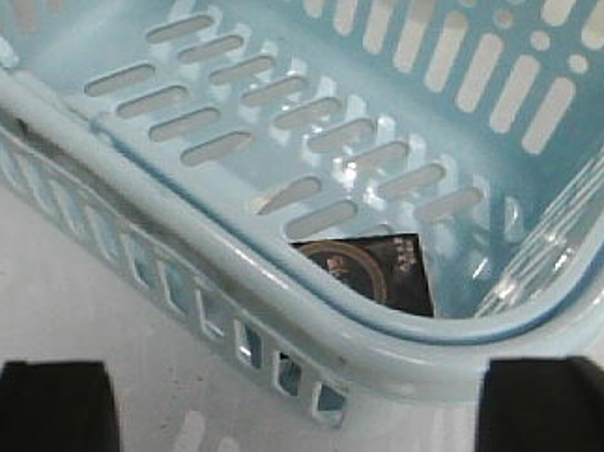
viewer distance to the surface at (0, 290) ... 0.422 metres
the surface at (421, 395) depth value ... 0.232 metres
the surface at (0, 290) ↔ the surface at (197, 391) distance ... 0.102 metres
camera proximity the surface at (197, 391) vs the surface at (249, 4) ... the surface at (197, 391)
depth to the surface at (367, 81) ... 0.482 metres
Distance (the surface at (601, 77), the surface at (316, 213)) ... 0.144 metres
depth reading for the surface at (601, 77) ... 0.387 metres
